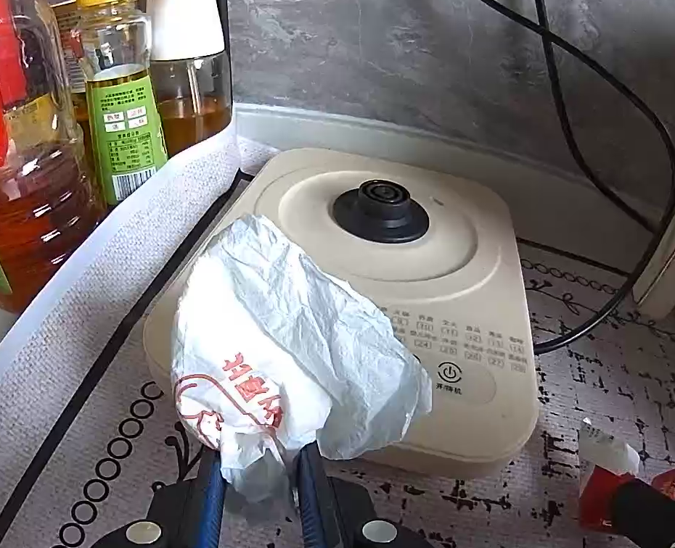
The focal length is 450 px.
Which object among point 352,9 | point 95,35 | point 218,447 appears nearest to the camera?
point 218,447

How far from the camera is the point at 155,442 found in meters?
0.163

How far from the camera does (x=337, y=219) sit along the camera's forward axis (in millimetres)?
250

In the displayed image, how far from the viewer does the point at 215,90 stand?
27.2 cm

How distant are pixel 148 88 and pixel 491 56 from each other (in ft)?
0.733

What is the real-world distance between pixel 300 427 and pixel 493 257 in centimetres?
17.6

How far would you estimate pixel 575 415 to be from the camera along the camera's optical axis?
0.647ft

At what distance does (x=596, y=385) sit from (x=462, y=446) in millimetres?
121

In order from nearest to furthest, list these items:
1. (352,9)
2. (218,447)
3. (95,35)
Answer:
(218,447) → (95,35) → (352,9)

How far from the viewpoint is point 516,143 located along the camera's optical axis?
1.000 ft

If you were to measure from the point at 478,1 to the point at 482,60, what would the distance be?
0.044m

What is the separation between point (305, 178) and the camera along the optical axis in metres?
0.288

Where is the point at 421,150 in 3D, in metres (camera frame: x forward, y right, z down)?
(0.317, 0.063, -0.091)

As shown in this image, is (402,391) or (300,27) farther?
(300,27)

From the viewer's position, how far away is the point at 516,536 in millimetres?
148

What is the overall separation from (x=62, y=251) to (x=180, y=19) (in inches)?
6.15

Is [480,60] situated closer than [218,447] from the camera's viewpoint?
No

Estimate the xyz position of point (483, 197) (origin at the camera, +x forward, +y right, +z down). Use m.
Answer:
(0.298, 0.103, -0.055)

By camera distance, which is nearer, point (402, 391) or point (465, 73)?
point (402, 391)

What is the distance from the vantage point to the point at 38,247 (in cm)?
19.1

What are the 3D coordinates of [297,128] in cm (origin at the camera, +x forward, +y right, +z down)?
(32.8, -2.7, -11.1)

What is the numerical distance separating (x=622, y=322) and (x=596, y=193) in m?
0.097

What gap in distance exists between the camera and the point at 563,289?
278 mm
